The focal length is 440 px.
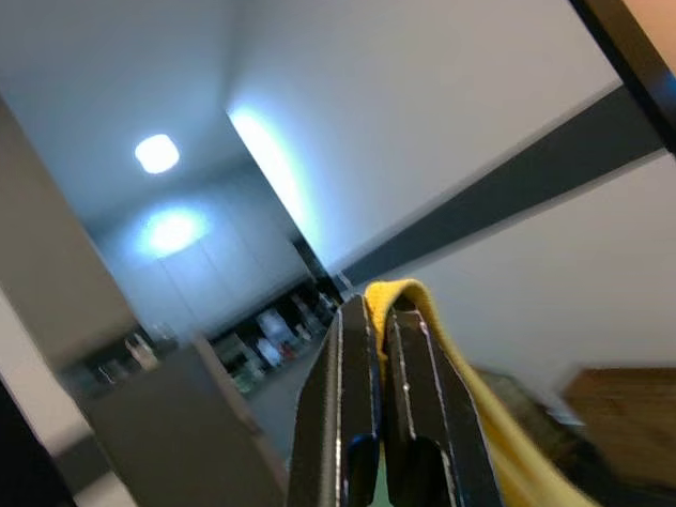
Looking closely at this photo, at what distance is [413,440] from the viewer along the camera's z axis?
0.07m

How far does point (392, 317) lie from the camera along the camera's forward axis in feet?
0.29

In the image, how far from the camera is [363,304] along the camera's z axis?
0.09 m

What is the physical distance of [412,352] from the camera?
80 mm

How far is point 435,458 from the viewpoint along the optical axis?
2.56 inches

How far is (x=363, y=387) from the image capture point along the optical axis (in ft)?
0.24
